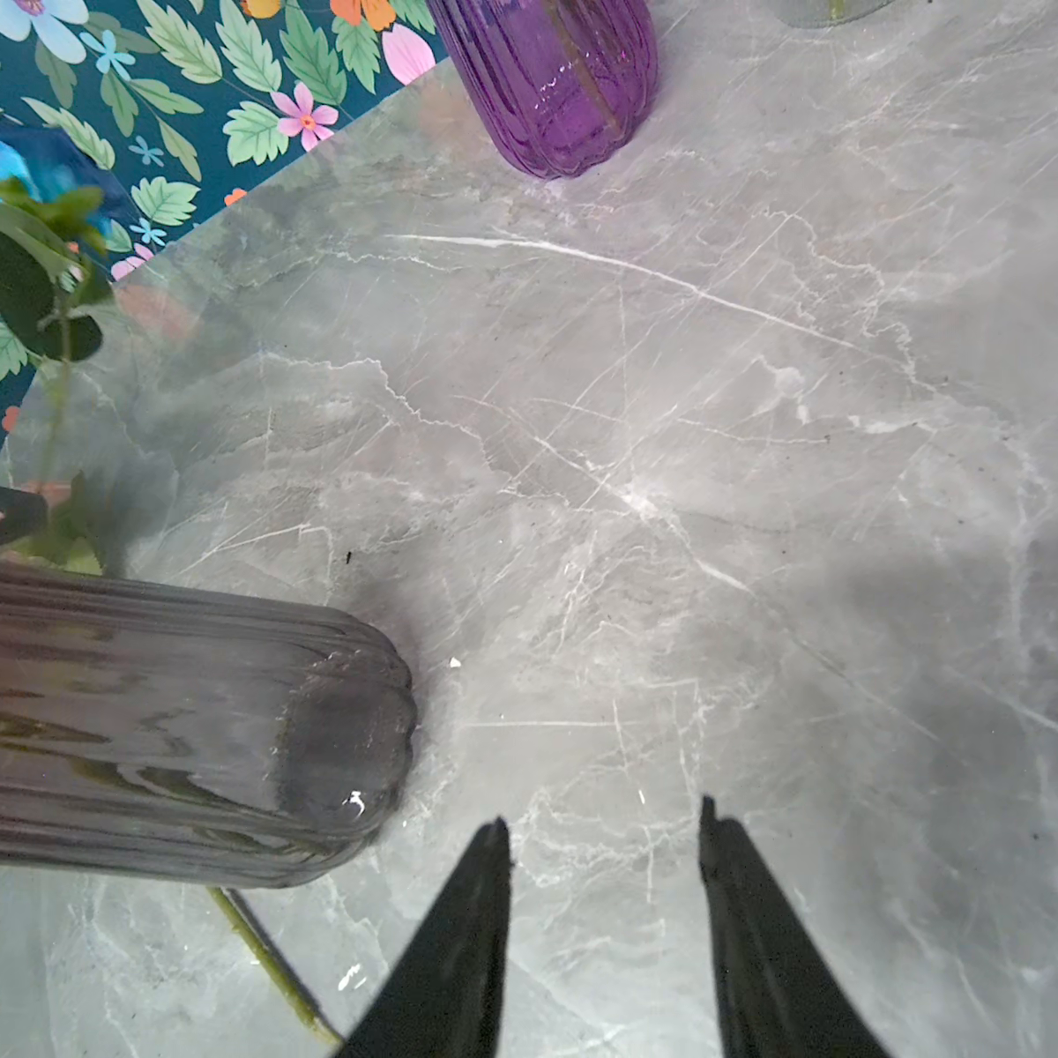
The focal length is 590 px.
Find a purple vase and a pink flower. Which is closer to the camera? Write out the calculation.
Purple vase: at (555, 60), depth ≈ 30.7 cm
Pink flower: at (309, 119), depth ≈ 56.6 cm
Depths: 30.7 < 56.6
Answer: purple vase
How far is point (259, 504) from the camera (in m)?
0.37
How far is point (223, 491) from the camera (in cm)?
40.0
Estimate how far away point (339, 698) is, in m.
0.23
